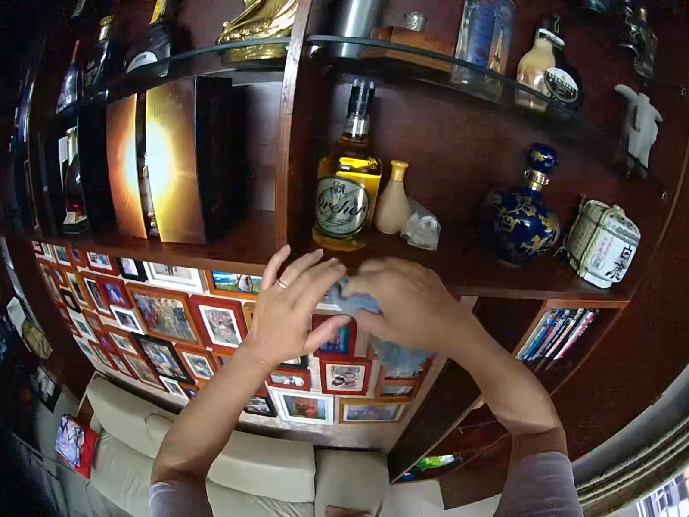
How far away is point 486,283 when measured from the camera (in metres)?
0.441

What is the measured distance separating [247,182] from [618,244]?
30.57 inches

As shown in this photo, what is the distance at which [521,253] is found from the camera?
39.3 cm

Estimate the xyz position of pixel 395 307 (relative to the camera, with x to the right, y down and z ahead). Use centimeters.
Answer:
(4.8, 4.6, 24.5)

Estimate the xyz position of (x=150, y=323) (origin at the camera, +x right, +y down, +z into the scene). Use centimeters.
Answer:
(-69.2, 21.8, 72.5)

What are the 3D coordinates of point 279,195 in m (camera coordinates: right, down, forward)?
(-0.079, -0.075, 0.302)

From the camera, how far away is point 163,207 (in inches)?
13.92

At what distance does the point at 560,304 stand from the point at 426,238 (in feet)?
0.995

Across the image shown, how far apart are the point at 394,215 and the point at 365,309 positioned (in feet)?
0.759

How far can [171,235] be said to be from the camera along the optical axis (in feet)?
1.244

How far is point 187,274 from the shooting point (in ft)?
1.975

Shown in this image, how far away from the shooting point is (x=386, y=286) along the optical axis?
0.253m

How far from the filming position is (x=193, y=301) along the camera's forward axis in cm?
65.7

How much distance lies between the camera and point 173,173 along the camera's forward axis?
1.076 feet

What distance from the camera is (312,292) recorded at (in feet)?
0.966
